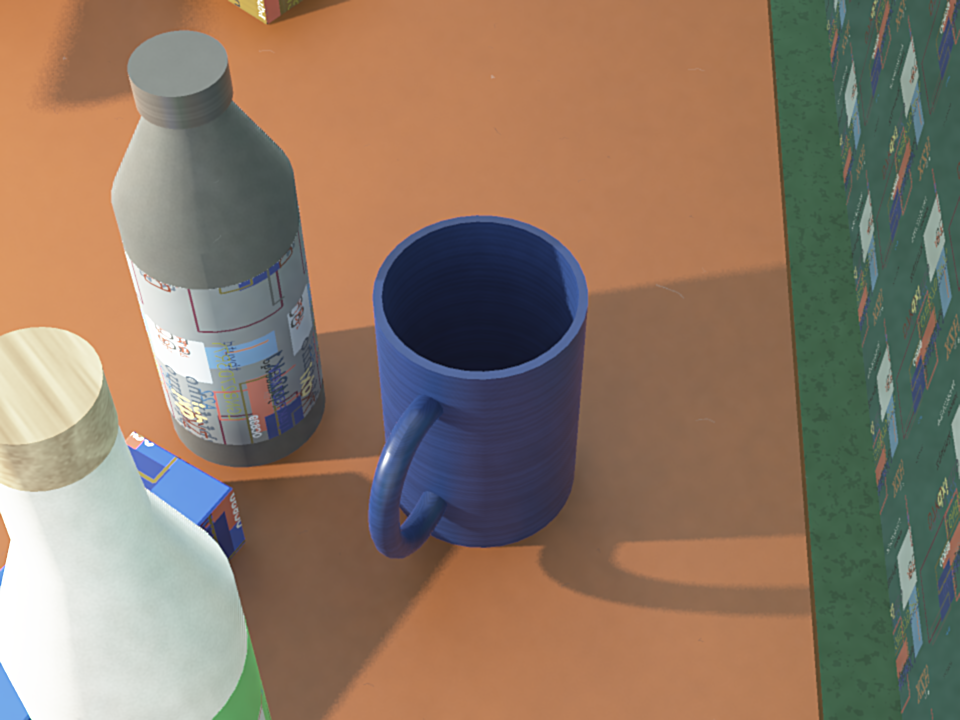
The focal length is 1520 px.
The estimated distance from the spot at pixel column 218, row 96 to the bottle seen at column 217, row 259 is 54mm.
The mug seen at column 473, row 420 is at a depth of 491mm.
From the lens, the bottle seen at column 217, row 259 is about 484mm away.
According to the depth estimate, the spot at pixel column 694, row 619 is 535mm from the camera.
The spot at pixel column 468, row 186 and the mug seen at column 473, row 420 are 199mm apart.
